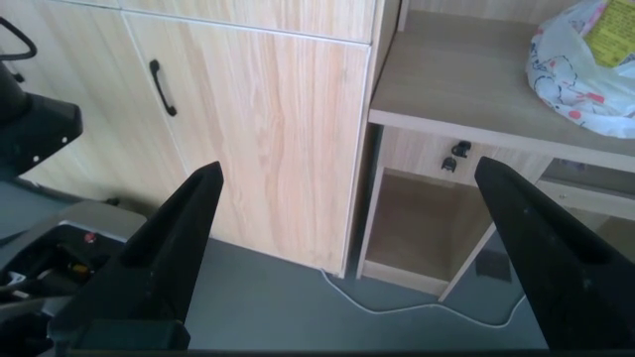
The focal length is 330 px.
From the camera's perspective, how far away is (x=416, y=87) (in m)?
0.61

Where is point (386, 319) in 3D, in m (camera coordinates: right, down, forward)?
(0.217, 0.404, 1.015)

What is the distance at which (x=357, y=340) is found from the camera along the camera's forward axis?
38.45 inches

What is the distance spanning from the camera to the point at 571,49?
0.52 m

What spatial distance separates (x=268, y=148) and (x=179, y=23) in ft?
0.93

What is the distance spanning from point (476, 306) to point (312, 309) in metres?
0.53

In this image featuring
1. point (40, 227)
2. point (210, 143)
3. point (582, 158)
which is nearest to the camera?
point (582, 158)

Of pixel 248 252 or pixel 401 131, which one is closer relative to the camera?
pixel 401 131

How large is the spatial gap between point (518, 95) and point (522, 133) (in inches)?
4.34

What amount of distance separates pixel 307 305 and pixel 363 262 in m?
0.23

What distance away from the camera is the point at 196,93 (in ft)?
2.12

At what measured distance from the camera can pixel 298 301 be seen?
1040mm

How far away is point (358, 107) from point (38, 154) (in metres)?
0.46

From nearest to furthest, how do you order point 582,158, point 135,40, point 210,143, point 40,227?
point 582,158 < point 135,40 < point 210,143 < point 40,227

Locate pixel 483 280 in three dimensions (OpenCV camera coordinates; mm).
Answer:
(564, 304, 1099)

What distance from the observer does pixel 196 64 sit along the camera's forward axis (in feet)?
1.96

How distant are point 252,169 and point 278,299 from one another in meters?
0.49

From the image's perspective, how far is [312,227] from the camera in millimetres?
873

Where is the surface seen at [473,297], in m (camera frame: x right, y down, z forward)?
(0.513, 0.353, 1.064)

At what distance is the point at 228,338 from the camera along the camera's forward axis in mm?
972

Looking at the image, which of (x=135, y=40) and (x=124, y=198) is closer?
(x=135, y=40)

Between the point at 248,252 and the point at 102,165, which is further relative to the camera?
the point at 248,252

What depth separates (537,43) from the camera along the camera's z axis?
60.2cm
